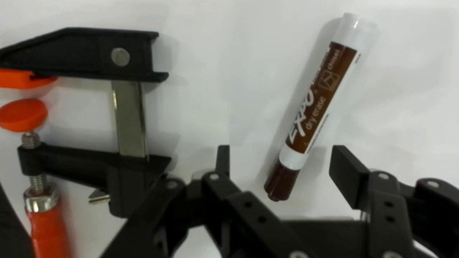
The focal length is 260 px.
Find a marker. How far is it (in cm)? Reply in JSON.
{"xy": [357, 32], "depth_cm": 13.0}
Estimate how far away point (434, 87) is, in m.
0.15
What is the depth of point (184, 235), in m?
0.12
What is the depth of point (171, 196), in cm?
10.6
